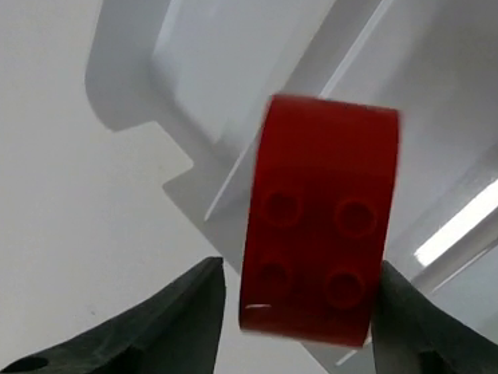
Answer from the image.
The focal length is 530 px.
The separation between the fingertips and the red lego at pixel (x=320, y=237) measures 2.9 cm.
